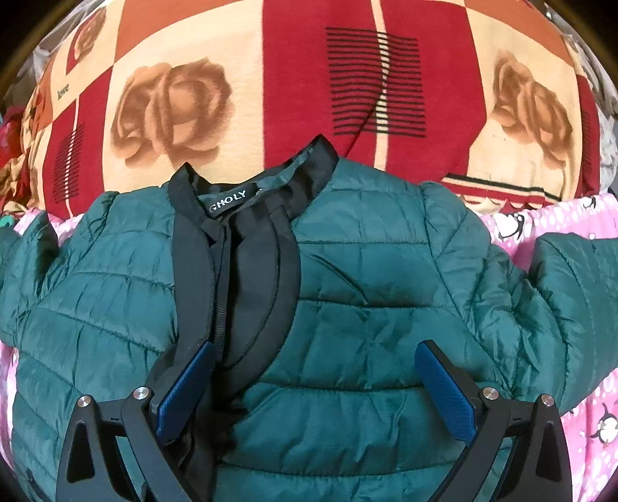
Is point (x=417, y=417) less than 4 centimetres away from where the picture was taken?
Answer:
Nope
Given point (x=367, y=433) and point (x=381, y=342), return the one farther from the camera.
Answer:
Point (x=381, y=342)
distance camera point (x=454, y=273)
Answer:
~15.1 centimetres
